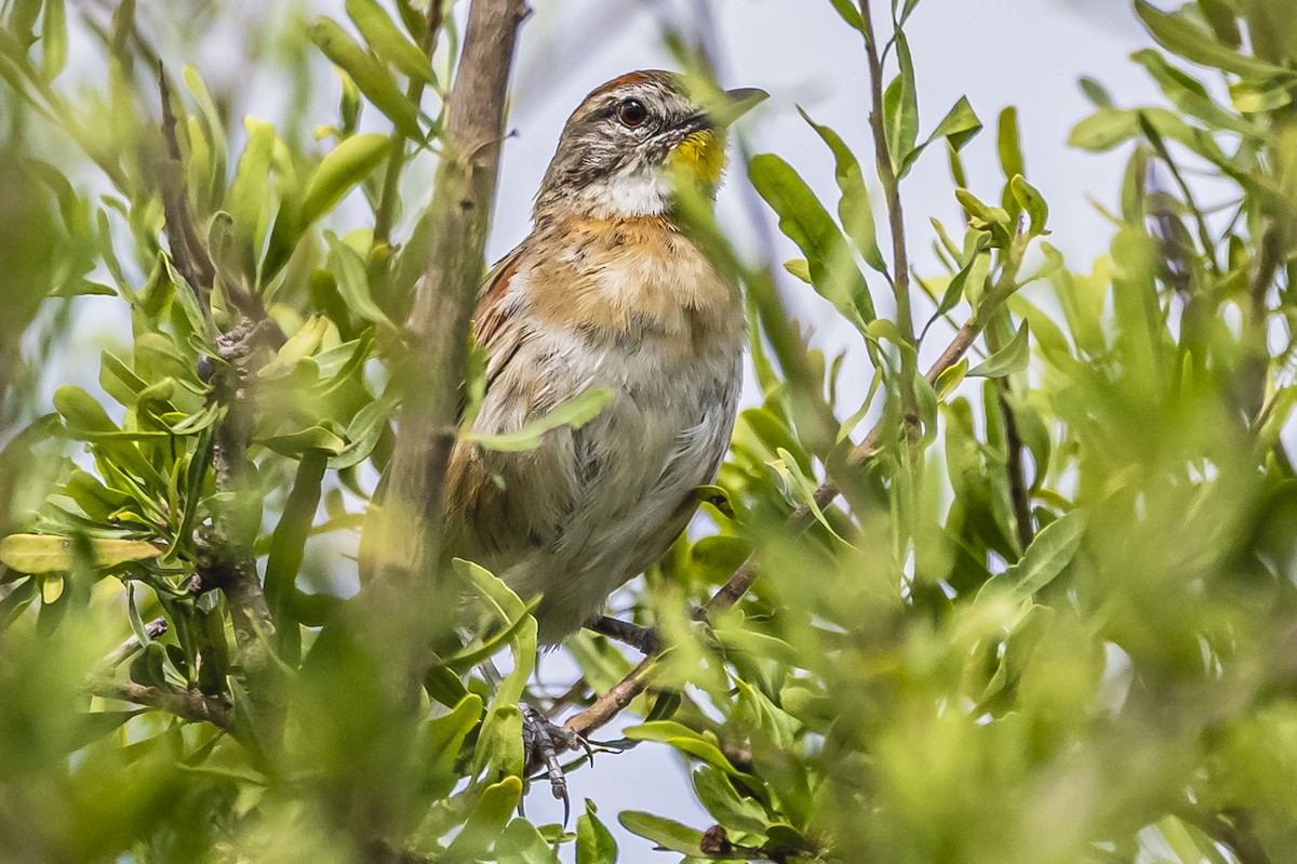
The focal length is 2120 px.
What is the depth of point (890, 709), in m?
0.174
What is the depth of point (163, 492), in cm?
24.3
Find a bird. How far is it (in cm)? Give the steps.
Pixel: (612, 343)
Endpoints: (538, 638), (670, 74)
Span in pixels = √((670 − 538)² + (638 − 74)²) = 579 px
True span ≈ 9.5 cm
Distance from the camera = focal length × true span ÷ span in pixels = 2120 × 9.5 ÷ 579 = 34.8 cm
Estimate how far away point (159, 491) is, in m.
0.244
